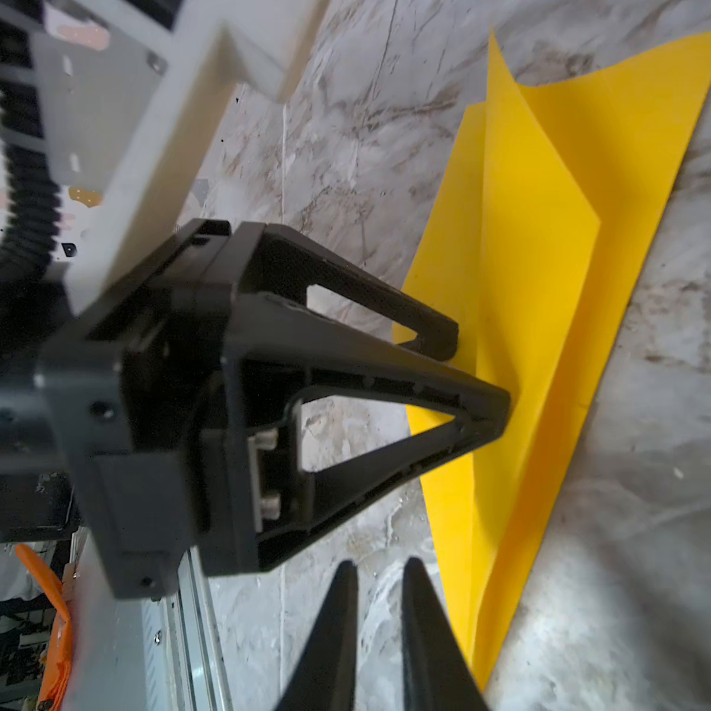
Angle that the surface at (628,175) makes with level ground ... 10°
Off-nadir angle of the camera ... 54°
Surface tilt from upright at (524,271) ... 78°
